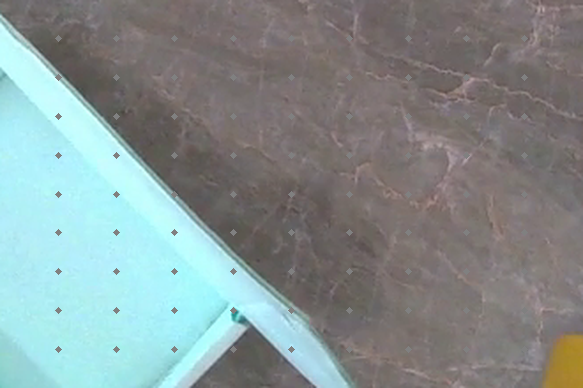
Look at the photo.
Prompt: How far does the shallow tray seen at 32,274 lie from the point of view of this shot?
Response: Approximately 29.1 cm.

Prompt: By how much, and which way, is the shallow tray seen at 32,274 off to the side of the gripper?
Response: Best guess: 9.6 cm to the left.

